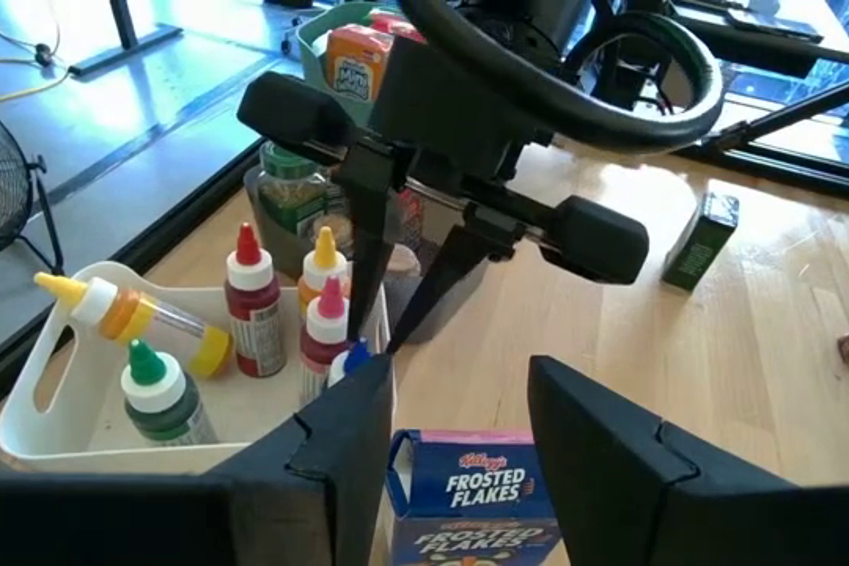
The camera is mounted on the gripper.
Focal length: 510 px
Across the image, toward the orange box located at (360, 46), which way does the green box located at (713, 222) need to go? Left or right?
=> Left
Up or down in the image: which way must the orange box located at (360, 46) move to reach the green box located at (713, 222)?
=> Down
Estimate the width of the green box located at (713, 222): is it below 8.3 centimetres?
=> Yes
